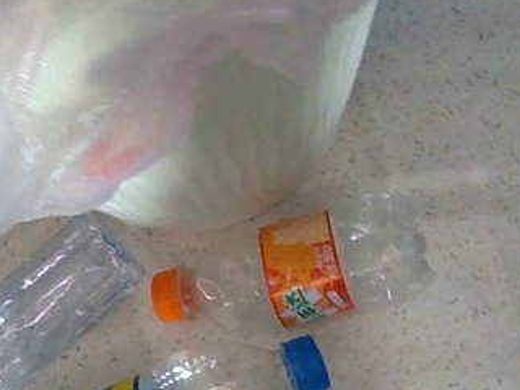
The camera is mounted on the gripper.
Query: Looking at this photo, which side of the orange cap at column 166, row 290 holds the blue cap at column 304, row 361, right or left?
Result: right
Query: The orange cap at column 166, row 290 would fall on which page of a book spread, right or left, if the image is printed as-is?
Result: left
